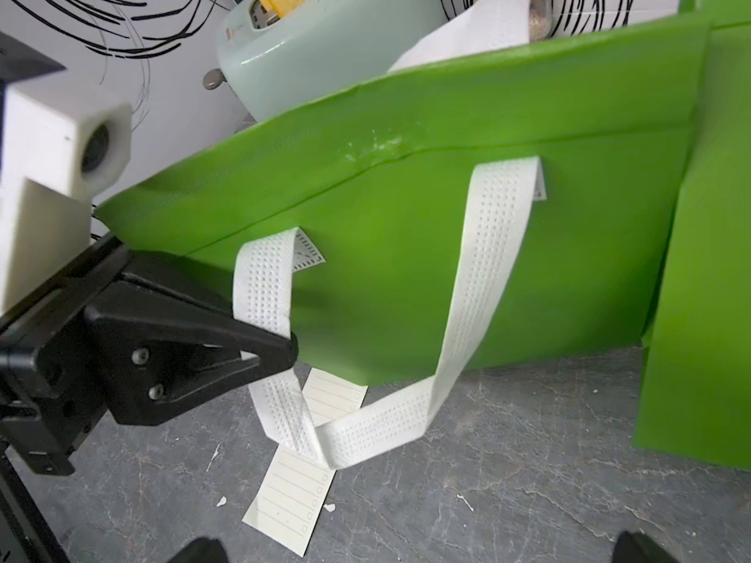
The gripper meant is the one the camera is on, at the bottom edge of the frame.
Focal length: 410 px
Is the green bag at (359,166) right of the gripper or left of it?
Left, I think.
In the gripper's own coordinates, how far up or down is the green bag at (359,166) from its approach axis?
It's 2.6in up in the gripper's frame.
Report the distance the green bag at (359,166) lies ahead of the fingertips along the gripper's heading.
That'd be 4.2in.
